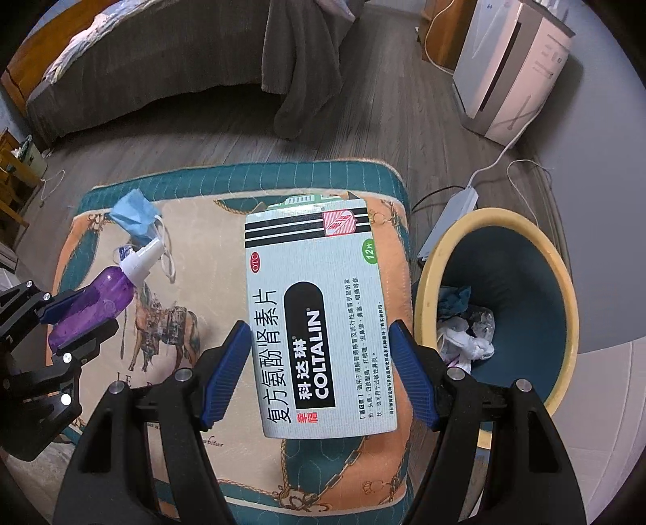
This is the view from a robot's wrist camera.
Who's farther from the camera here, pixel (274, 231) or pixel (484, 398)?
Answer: pixel (274, 231)
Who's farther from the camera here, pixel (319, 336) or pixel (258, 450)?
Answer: pixel (258, 450)
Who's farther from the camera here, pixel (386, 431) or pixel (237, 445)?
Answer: pixel (237, 445)
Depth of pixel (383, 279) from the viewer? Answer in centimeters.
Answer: 23.4
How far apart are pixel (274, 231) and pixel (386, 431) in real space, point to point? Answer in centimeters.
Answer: 11.9
